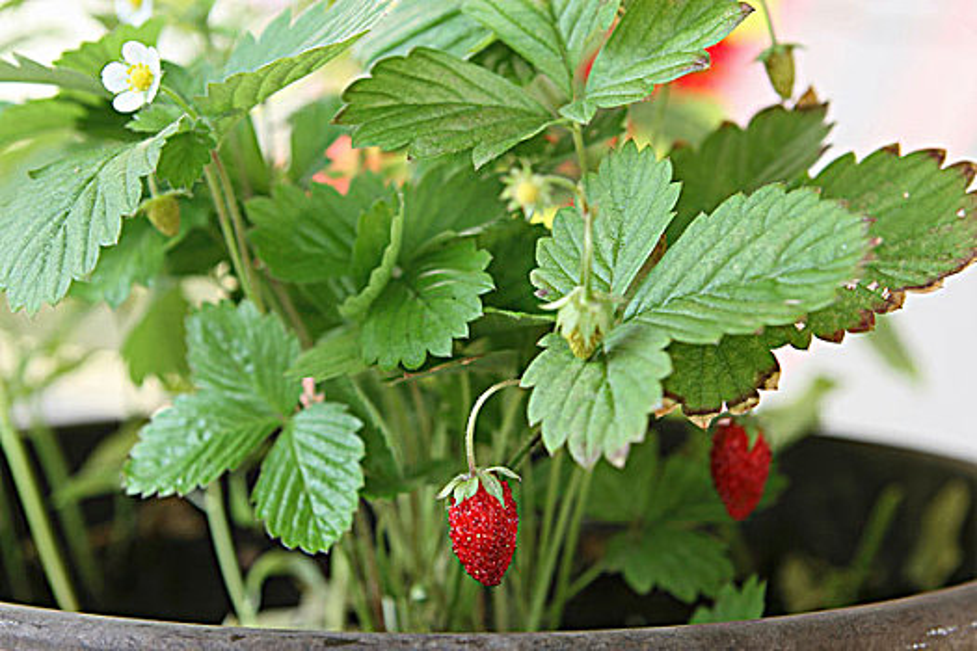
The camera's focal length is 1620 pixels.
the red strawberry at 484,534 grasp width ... 1.0 centimeters
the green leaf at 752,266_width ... 2.0 centimeters
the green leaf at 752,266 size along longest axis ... 3.9 centimeters
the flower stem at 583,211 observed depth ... 24.5 centimeters
